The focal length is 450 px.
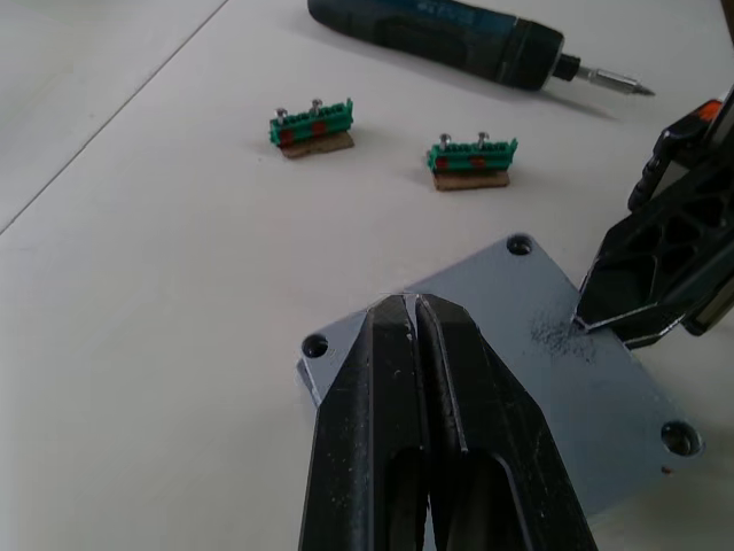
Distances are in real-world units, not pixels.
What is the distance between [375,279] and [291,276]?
38 millimetres

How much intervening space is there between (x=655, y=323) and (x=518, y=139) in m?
0.17

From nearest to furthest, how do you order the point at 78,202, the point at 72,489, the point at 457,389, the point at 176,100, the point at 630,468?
the point at 457,389 < the point at 630,468 < the point at 72,489 < the point at 78,202 < the point at 176,100

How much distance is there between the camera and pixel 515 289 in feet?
0.46

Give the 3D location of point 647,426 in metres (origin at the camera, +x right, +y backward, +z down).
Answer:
(0.075, -0.119, 0.041)

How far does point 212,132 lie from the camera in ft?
0.83

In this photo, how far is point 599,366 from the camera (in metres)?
0.13

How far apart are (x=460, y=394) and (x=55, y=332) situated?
186mm

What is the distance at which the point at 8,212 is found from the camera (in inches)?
8.47

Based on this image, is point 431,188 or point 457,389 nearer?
point 457,389

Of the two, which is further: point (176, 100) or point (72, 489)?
point (176, 100)

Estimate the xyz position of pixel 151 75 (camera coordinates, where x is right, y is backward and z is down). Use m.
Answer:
(-0.135, -0.278, -0.124)

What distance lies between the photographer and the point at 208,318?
7.50 inches

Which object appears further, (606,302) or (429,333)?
(606,302)

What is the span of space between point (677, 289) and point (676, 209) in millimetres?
22

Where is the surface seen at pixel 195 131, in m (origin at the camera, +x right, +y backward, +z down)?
(-0.098, -0.253, -0.081)

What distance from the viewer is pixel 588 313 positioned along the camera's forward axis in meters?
0.13

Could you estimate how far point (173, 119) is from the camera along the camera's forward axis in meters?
0.26

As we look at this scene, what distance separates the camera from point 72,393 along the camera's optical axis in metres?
0.17

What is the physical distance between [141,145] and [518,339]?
0.22 meters

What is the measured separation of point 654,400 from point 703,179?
6.2 cm

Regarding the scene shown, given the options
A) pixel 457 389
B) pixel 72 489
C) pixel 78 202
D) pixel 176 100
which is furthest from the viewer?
pixel 176 100

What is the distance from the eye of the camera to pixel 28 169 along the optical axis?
0.758 ft
